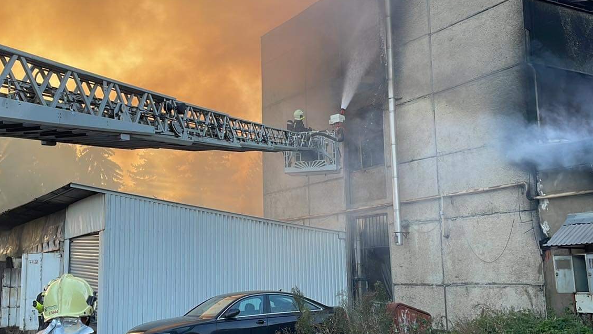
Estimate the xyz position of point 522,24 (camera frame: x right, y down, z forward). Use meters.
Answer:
(5.37, -3.40, 15.81)

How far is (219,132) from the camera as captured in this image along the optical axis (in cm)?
1511

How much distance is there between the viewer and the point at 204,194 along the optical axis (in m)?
60.7

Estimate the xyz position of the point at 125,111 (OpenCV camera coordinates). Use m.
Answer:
(-3.12, -1.01, 11.43)

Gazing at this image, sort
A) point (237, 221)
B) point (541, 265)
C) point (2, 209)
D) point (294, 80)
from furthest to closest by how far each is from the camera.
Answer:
point (2, 209) → point (294, 80) → point (237, 221) → point (541, 265)

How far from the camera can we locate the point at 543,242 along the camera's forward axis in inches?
576

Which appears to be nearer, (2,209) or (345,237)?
(345,237)

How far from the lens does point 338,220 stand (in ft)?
68.3

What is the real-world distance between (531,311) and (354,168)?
907 cm

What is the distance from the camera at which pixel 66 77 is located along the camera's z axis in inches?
395

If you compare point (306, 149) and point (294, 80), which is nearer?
point (306, 149)

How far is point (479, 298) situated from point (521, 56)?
5926 mm

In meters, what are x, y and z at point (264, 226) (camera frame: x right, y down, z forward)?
(-0.93, 1.67, 17.93)

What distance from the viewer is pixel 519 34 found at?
1584cm

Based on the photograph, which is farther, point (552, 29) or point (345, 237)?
point (345, 237)

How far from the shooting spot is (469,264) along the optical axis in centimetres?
1632

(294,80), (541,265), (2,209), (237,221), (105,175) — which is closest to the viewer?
(541,265)

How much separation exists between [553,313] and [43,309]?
10.9 meters

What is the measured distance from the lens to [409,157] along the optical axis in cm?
1843

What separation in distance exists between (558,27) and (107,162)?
5137 cm

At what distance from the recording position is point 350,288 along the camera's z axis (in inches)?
788

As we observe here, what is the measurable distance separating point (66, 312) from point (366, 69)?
18178mm

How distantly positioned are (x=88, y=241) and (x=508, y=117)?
11.0 metres
